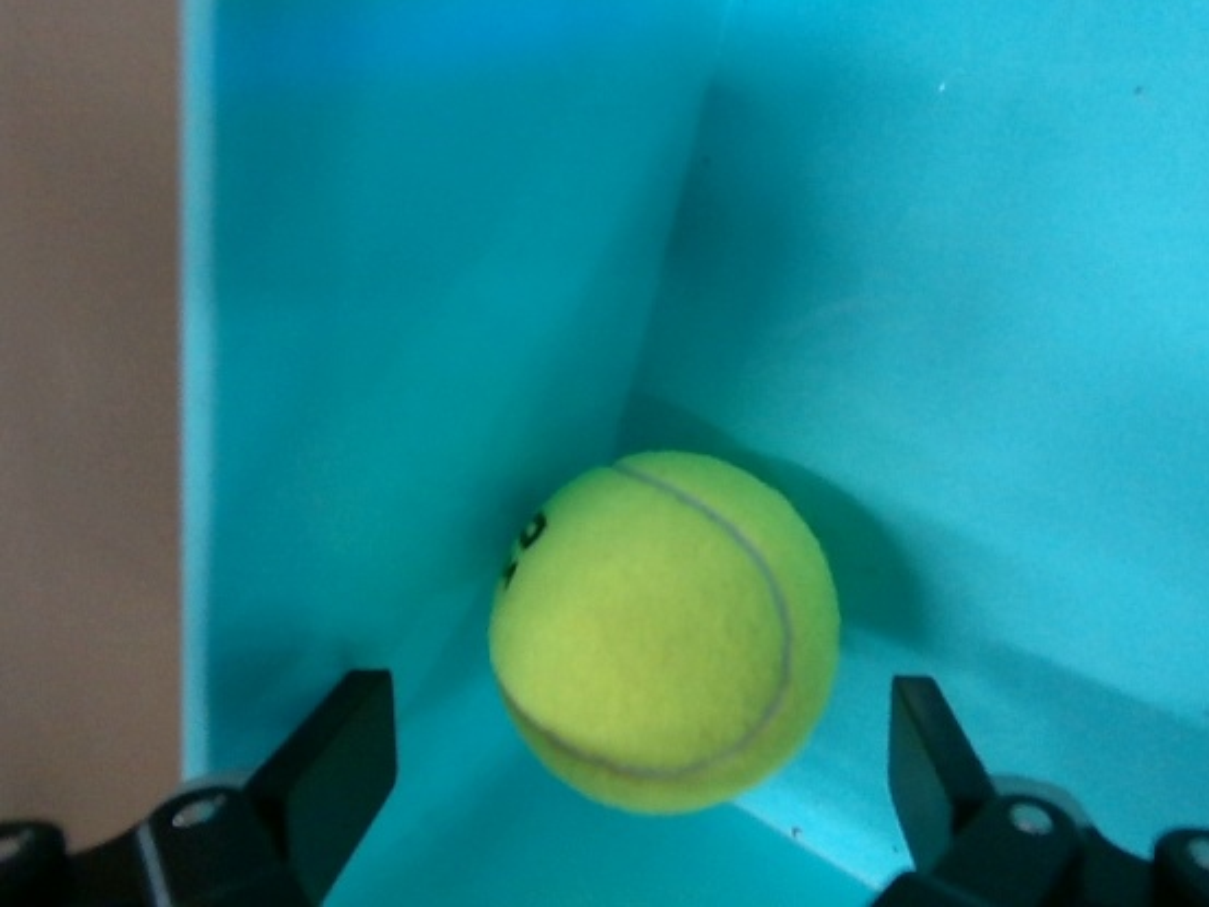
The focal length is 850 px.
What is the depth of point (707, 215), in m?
0.17
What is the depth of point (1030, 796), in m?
0.11
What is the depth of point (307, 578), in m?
0.13
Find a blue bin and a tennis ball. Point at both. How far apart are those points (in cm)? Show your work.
Blue bin: pixel (949, 195), depth ≈ 15.2 cm
Tennis ball: pixel (667, 621), depth ≈ 14.8 cm
Gap in the image plane ≈ 9.1 cm
Depth gap = 15.2 - 14.8 = 0.4 cm
Straight-line distance = √(gap in the image plane² + depth gap²) = √(9.1² + 0.4²) = 9.1 cm
